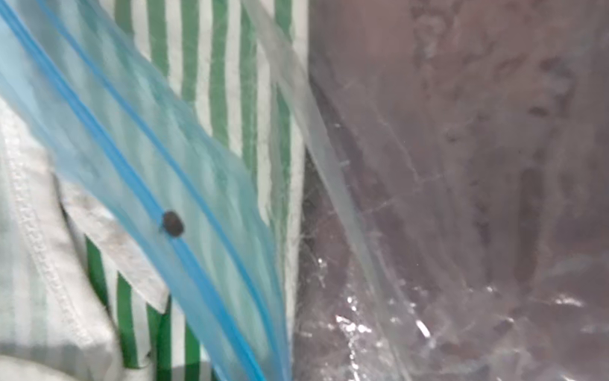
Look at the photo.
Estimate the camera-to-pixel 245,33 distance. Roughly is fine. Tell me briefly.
It's about 6 inches away.
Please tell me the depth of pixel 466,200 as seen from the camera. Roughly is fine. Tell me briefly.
Approximately 5 inches.
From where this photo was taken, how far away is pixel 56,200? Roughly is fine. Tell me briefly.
It's 6 inches away.
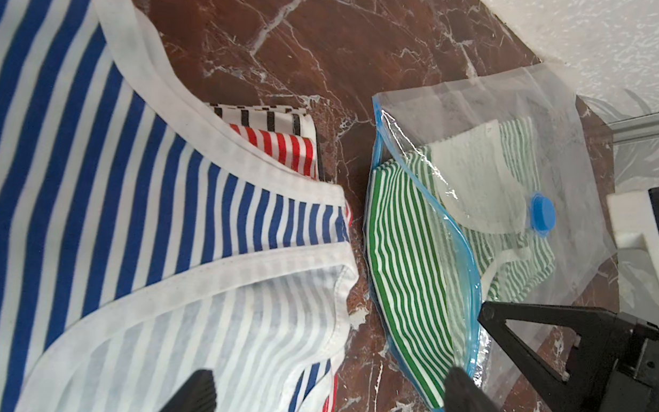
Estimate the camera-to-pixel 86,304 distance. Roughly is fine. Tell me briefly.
It's about 5 inches away.
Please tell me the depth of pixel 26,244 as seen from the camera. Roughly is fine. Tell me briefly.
Approximately 5 inches.
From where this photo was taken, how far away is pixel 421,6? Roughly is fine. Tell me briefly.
It's 15 inches away.
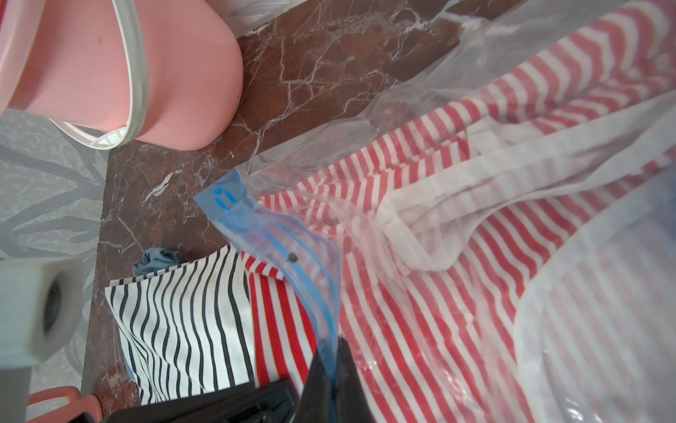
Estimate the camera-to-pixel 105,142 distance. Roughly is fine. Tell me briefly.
It's about 10 inches away.
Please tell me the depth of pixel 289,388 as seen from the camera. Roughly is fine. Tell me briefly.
Approximately 5 inches.
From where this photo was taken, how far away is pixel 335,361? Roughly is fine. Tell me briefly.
It's 3 inches away.
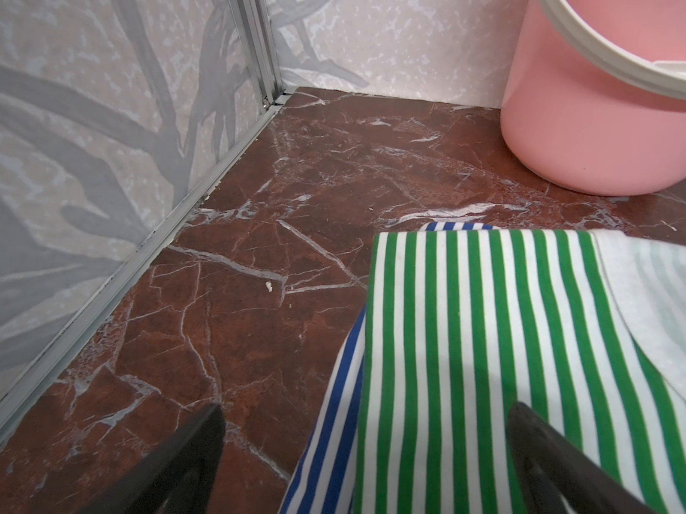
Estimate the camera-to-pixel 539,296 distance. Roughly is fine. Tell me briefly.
It's about 5 inches away.
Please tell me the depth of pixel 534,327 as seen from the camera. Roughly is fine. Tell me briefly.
Approximately 5 inches.
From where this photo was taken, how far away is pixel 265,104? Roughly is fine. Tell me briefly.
It's 17 inches away.
